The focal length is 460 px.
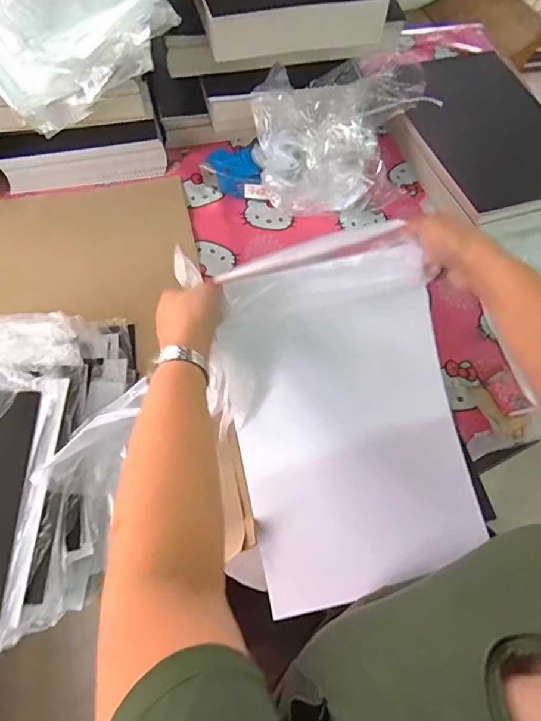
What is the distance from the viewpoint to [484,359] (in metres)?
0.633

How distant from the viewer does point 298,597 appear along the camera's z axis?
0.504 metres

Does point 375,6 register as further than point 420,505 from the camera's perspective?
Yes

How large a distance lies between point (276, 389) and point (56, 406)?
253 millimetres

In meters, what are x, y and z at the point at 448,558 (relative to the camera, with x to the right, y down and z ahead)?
(0.200, 0.222, 0.517)

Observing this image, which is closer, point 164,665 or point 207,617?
point 164,665

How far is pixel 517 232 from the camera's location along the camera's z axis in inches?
28.07

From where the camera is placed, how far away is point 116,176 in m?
0.779

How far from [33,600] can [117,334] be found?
325 mm

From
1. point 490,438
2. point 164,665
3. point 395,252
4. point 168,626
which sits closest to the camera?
point 164,665

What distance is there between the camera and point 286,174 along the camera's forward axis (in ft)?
2.280

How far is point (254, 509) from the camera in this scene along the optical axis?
0.528 meters

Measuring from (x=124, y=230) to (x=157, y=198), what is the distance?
0.072 m

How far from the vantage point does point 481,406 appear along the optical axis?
61.4 centimetres

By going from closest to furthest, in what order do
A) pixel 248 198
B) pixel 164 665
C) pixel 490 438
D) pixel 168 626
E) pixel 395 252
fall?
pixel 164 665
pixel 168 626
pixel 395 252
pixel 490 438
pixel 248 198

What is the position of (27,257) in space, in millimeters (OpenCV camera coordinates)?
(-372, -158, 702)

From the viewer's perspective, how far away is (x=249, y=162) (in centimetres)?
72.1

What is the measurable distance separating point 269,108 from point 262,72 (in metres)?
0.075

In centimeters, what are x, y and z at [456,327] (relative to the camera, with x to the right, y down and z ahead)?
(27.3, -4.9, 67.7)

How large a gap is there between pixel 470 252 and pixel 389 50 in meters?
0.458

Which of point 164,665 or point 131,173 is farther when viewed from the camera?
point 131,173

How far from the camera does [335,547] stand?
530mm

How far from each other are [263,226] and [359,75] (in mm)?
282
